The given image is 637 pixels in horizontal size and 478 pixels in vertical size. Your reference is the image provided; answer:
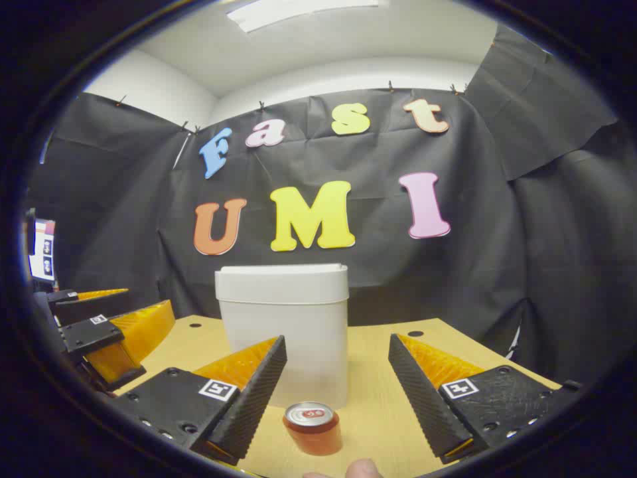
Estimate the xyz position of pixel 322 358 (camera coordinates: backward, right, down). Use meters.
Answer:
(-0.264, 0.002, 0.197)

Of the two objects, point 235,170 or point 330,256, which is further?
point 235,170

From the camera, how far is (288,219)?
89.0 centimetres

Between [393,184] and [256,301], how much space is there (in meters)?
0.740

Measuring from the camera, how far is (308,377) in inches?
10.23

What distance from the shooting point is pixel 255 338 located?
0.271 metres

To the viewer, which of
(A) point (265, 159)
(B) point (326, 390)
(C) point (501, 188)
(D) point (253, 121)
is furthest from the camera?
(D) point (253, 121)

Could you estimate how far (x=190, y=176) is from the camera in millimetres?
1100

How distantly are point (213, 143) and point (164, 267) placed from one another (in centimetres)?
91.7

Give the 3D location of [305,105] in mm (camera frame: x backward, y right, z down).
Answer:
(-1005, -99, -882)

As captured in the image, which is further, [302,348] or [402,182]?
[402,182]

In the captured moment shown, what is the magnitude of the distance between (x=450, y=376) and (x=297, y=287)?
0.743 feet

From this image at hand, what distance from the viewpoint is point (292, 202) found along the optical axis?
897 millimetres

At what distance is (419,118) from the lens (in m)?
0.774

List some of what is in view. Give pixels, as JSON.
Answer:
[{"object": "bin", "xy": [286, 332]}, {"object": "red pop can", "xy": [312, 427]}]

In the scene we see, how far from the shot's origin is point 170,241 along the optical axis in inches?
39.82

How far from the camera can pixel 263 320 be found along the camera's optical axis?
0.272 meters

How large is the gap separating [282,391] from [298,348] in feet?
0.370
